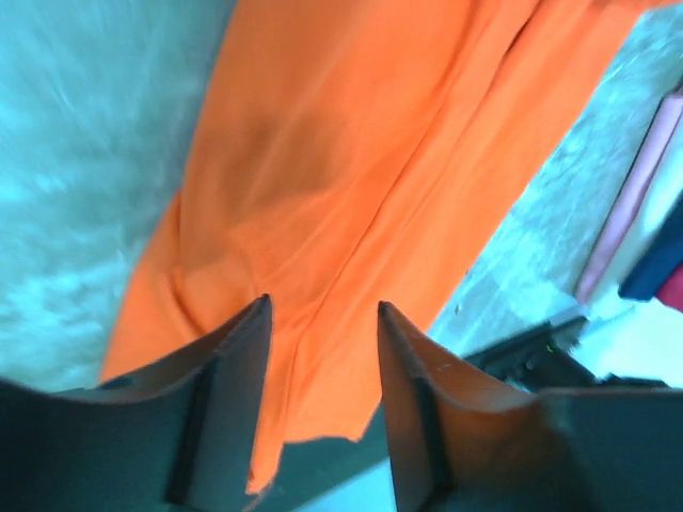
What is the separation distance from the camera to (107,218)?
0.523ft

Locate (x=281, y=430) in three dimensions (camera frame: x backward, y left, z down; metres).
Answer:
(-0.271, 0.038, 0.112)

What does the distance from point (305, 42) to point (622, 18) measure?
223 millimetres

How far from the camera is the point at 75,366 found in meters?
0.186

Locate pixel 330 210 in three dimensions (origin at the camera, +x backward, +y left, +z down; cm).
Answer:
(-21.3, 0.5, -2.4)

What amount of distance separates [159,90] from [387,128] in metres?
0.106

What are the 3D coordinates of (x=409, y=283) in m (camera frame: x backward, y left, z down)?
(-0.287, -0.047, 0.017)

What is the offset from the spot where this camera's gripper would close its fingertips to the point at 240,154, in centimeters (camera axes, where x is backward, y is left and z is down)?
(-2.2, 3.5, -6.1)

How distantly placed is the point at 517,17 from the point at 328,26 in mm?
112

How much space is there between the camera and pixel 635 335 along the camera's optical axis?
2.185ft

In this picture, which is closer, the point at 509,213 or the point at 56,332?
the point at 56,332

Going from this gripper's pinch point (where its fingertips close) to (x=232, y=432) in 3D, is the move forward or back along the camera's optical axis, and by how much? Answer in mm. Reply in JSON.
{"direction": "back", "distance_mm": 49}

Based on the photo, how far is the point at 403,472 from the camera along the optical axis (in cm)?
9.2

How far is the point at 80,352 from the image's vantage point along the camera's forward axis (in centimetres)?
18.4

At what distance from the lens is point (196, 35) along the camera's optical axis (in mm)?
143

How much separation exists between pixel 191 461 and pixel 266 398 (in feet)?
0.607

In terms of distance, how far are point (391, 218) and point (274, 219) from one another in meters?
0.071

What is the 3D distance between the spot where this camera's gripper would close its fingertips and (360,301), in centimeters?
11.2

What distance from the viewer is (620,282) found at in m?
0.397

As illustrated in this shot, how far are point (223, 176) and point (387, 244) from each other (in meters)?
0.109

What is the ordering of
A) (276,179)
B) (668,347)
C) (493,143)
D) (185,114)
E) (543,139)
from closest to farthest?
1. (185,114)
2. (276,179)
3. (493,143)
4. (543,139)
5. (668,347)

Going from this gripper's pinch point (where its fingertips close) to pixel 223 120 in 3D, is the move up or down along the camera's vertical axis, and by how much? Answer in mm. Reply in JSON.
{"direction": "up", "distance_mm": 71}

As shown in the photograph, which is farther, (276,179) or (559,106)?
(559,106)

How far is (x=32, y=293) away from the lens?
16.0 cm

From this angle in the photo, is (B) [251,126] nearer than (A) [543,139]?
Yes

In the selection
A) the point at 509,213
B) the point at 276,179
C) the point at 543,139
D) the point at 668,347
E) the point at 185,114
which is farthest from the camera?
the point at 668,347

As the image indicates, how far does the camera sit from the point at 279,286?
0.219 meters
